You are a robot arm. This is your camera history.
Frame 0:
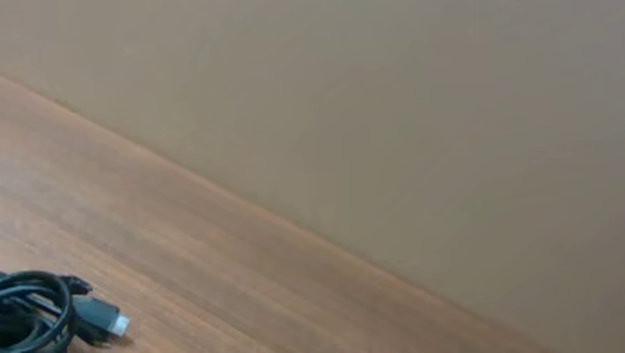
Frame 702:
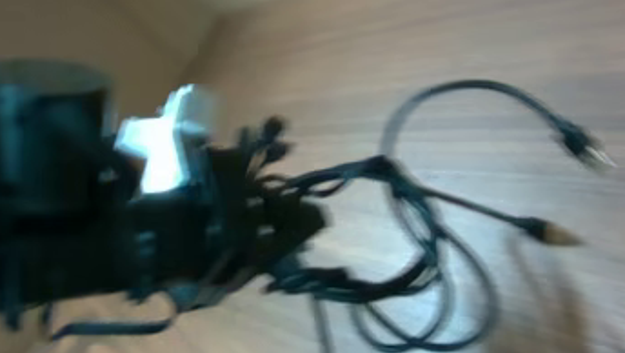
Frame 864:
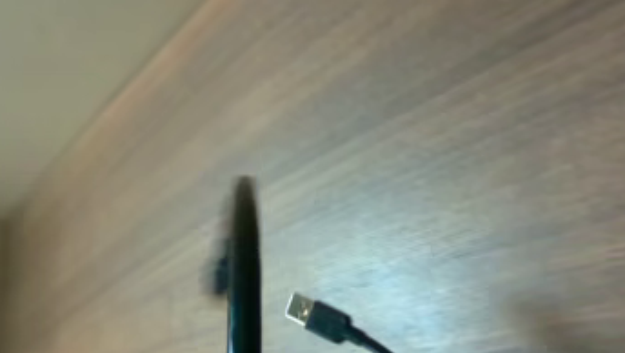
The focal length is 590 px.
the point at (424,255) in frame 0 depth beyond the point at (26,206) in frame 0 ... 15.4 centimetres
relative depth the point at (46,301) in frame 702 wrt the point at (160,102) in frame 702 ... -75.8 centimetres
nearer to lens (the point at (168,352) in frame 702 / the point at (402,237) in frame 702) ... the point at (402,237) in frame 702
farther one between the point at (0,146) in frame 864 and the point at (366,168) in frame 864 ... the point at (0,146) in frame 864
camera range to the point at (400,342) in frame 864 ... 35.5 centimetres
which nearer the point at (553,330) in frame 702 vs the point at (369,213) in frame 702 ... the point at (553,330) in frame 702
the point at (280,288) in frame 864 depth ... 44.2 centimetres
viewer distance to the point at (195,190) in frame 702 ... 32.6 centimetres
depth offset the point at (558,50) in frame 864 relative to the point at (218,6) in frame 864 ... -26.5 centimetres
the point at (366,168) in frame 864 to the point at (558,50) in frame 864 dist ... 13.5 centimetres
